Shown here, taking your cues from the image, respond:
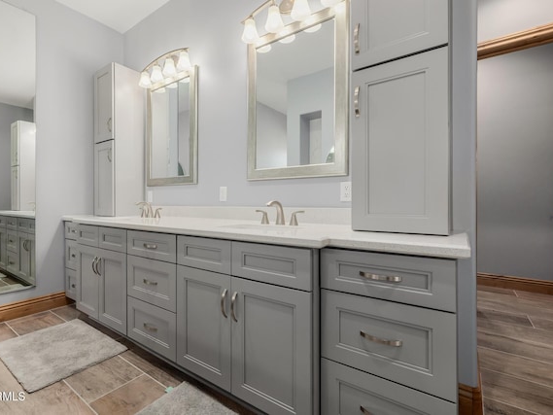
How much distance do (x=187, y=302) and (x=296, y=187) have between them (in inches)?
37.3

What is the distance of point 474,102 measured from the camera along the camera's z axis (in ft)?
4.41

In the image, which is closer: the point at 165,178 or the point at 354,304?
the point at 354,304

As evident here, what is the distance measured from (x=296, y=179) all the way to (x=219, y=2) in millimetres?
1584

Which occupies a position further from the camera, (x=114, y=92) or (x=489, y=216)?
(x=489, y=216)

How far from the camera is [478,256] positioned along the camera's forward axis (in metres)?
3.46

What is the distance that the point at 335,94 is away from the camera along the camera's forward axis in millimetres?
1708

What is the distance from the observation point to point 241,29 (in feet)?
7.00

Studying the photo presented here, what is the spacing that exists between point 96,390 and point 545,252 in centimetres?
410

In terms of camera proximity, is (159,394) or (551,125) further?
(551,125)

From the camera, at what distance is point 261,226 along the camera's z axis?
172cm

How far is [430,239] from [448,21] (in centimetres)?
85

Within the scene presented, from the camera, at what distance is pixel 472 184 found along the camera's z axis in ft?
4.38

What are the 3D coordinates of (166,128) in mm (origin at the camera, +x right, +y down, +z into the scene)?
(-1024, -732, 2677)

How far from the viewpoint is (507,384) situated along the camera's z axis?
160 centimetres

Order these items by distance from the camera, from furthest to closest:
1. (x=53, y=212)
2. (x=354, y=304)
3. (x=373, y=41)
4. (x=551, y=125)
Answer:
(x=551, y=125)
(x=53, y=212)
(x=373, y=41)
(x=354, y=304)

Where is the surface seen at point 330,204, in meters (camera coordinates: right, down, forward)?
(0.32, -0.02, 1.75)

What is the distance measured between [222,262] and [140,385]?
856 millimetres

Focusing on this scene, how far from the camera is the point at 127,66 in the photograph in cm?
311

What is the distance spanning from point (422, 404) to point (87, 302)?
2.33 metres

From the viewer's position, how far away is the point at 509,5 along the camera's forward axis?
2.41 m

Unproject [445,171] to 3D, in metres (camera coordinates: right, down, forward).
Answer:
(0.66, -0.14, 1.16)

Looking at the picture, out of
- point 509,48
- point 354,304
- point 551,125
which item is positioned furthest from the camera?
point 551,125
